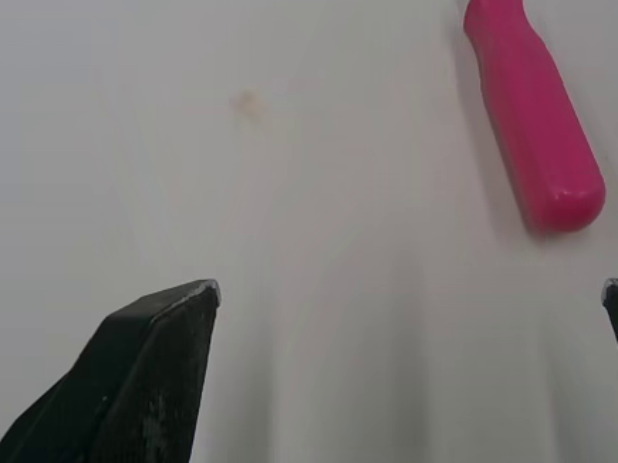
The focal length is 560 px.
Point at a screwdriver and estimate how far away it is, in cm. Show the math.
Position in the image: (532, 138)
Edges: (480, 75), (548, 52)
Span in the image = √((548 - 480)² + (75 - 52)²) = 72 px
Real span ≈ 2.2 cm
Depth = focal length × real span / span in the image = 560 × 2.2 / 72 = 17.1 cm
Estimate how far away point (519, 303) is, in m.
0.157
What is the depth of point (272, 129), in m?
0.171
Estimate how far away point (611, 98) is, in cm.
18.7
